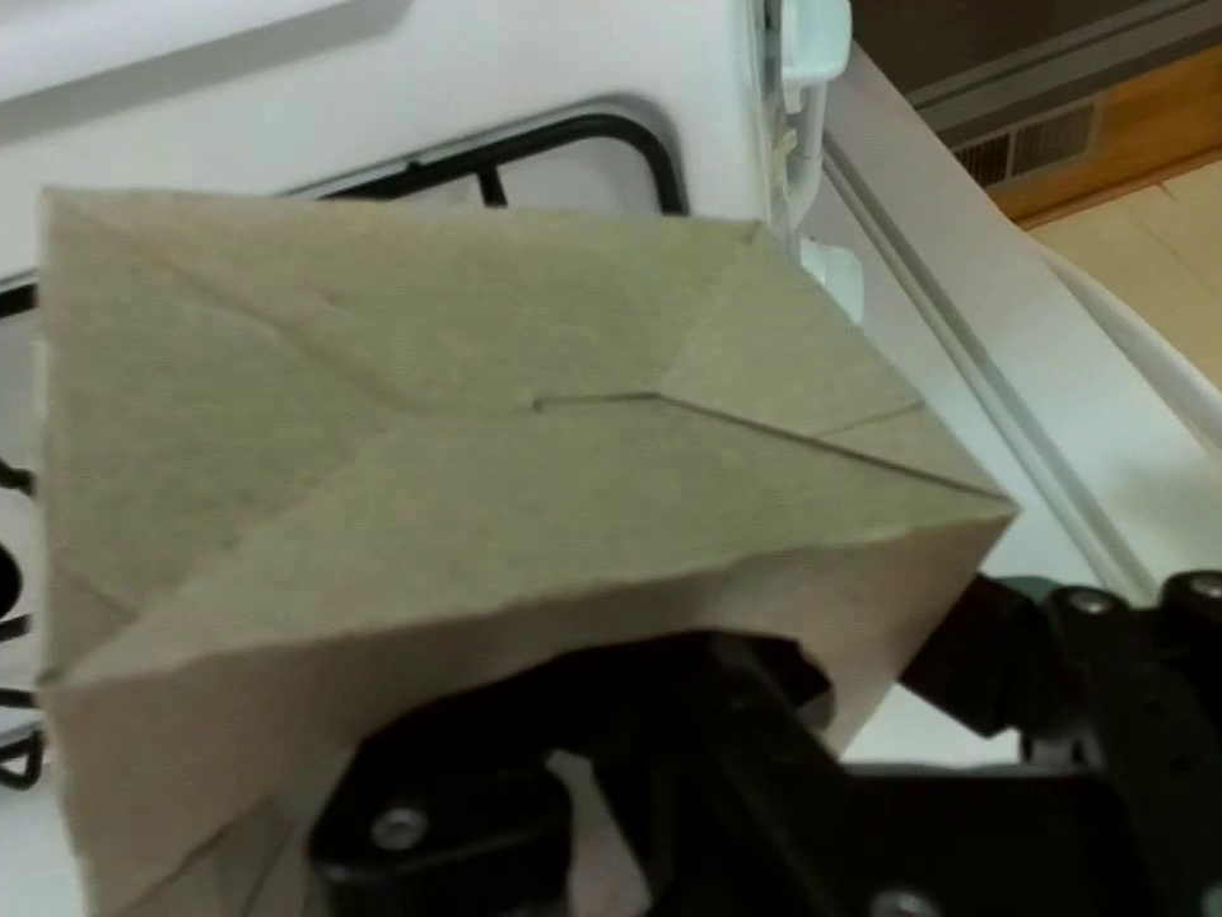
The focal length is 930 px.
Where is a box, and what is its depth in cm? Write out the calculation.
Location: (460, 443)
Edges: (50, 554), (983, 554)
Apparent size = 983 − 50 = 933 px
Real size ≈ 11.2 cm
Depth = focal length × real size / apparent size = 930 × 11.2 / 933 = 11.2 cm
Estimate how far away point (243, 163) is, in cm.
26.4
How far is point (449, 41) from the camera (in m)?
0.26
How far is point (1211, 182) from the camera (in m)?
1.61
